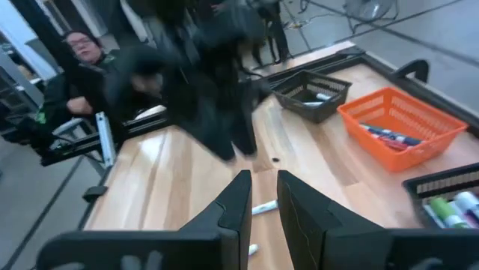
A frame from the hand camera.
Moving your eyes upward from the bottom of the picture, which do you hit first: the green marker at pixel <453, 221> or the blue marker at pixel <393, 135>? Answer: the green marker
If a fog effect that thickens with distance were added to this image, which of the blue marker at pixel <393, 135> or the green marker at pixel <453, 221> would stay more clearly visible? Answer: the green marker
